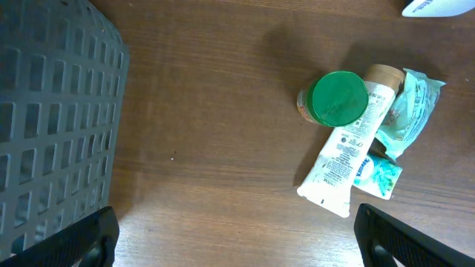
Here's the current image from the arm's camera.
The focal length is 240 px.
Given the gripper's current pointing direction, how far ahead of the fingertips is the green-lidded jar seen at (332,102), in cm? 19.5 centimeters
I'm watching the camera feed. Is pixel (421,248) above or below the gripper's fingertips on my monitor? below
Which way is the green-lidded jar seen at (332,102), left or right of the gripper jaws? right
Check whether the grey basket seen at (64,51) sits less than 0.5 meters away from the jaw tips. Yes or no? yes
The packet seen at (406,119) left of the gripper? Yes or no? no
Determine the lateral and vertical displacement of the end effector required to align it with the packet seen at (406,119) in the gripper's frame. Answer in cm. 22.3 centimeters to the right; 5.0 centimeters down
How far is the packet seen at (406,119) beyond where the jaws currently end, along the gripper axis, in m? 0.224 meters
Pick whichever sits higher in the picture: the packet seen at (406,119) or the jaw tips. the packet seen at (406,119)
